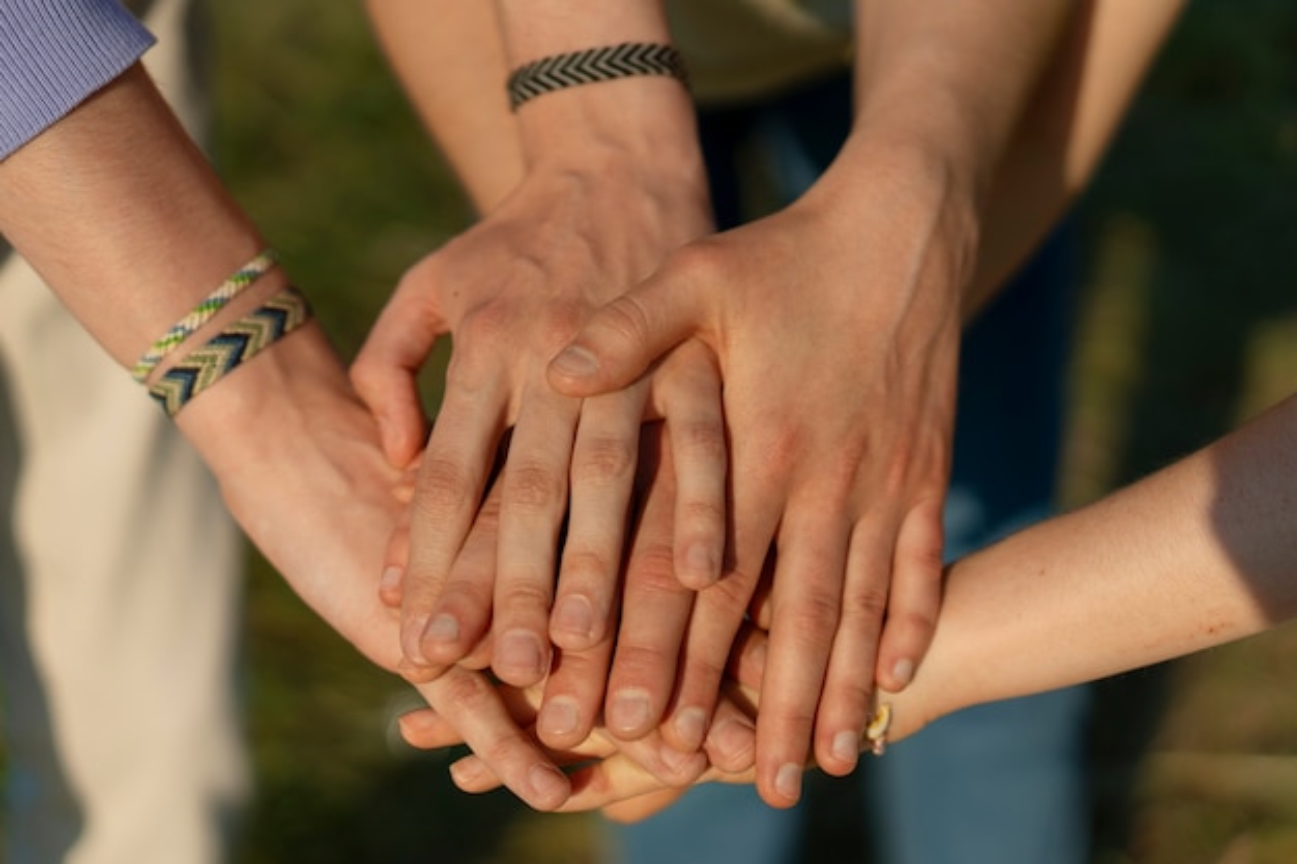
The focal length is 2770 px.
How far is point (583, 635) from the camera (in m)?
0.83
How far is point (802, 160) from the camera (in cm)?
103.6
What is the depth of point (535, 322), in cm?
86.7
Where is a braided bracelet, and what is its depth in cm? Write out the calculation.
Position in the image: (593, 69)
Opposite edges: (510, 81), (678, 54)
Size in the image = sqrt((678 - 510)^2 + (81 - 54)^2) = 170 px
True size: about 5.5 cm
Distance = focal length * true size / size in the image = 2770 * 5.5 / 170 = 89.6 cm
